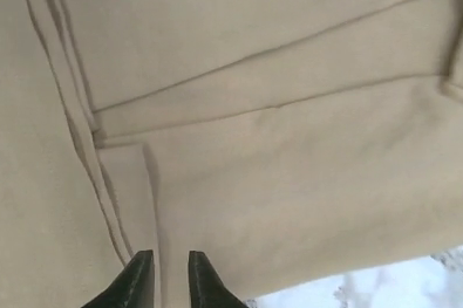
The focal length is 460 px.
the tan cloth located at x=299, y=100 sideways distance from gripper: Right by 2.2 inches.
estimated depth of the tan cloth: 8.0 inches.
